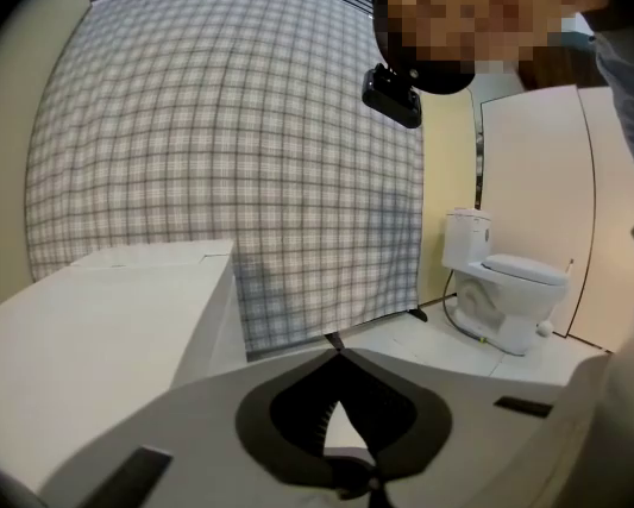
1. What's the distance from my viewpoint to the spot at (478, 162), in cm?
101.7cm
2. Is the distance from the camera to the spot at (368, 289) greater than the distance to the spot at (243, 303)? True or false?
True
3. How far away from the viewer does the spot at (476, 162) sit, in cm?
101.1cm
